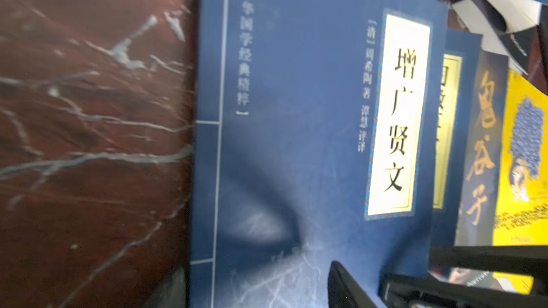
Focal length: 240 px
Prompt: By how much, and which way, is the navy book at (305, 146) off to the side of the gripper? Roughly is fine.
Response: 2 cm right

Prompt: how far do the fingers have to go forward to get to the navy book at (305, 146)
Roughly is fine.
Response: around 3 cm

